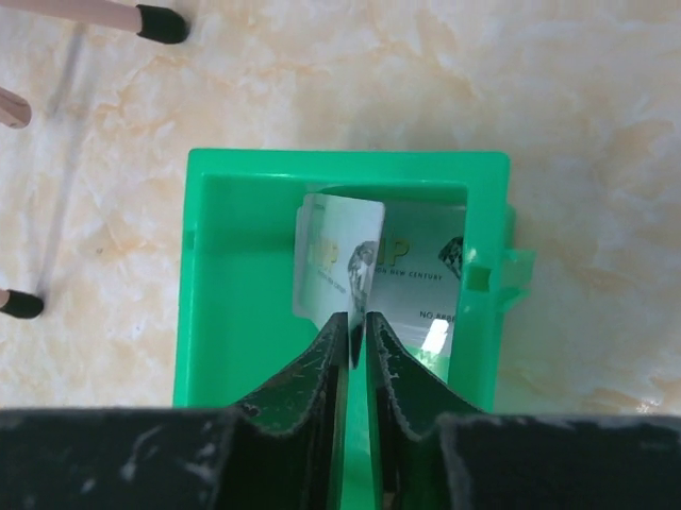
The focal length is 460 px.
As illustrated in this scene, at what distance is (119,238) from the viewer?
324 mm

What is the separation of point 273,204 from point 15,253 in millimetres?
308

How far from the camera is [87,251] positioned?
341mm

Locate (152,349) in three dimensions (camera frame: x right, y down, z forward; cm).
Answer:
(-12.3, 6.2, 30.9)

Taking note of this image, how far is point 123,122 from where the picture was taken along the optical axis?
1.046 feet

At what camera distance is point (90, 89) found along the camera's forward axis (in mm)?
336

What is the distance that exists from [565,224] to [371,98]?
0.11 meters

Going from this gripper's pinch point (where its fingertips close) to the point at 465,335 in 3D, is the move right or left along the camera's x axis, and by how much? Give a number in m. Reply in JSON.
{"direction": "right", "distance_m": 0.030}

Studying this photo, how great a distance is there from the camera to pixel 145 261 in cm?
31.1

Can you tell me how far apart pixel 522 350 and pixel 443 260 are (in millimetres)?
52

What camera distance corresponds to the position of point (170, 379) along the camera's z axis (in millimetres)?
301

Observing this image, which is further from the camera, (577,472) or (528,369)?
(528,369)

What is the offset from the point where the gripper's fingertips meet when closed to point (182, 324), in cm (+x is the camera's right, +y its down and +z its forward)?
(-6.6, 0.5, 3.3)

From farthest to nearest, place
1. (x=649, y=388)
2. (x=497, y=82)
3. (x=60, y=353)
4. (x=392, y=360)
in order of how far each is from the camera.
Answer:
(x=60, y=353) > (x=497, y=82) > (x=649, y=388) > (x=392, y=360)

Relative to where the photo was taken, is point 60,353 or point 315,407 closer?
point 315,407

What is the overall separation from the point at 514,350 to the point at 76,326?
312 millimetres

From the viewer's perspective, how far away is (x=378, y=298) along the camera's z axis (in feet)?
0.69

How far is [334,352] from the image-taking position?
0.353 ft

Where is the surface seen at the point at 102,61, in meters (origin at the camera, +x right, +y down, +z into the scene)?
(-0.165, -0.135, 0.329)

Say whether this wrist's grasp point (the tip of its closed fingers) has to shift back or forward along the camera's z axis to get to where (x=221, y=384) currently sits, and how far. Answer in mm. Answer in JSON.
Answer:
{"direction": "forward", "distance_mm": 40}

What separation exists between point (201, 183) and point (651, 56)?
0.588ft

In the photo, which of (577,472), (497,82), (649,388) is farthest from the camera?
(497,82)

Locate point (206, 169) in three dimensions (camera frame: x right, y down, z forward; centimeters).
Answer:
(-5.0, -3.3, 17.8)

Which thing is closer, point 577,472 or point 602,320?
point 577,472

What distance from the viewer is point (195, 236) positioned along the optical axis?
0.587 feet

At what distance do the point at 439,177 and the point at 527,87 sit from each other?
0.09 m

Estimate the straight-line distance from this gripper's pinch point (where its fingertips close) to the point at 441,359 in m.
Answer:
0.07
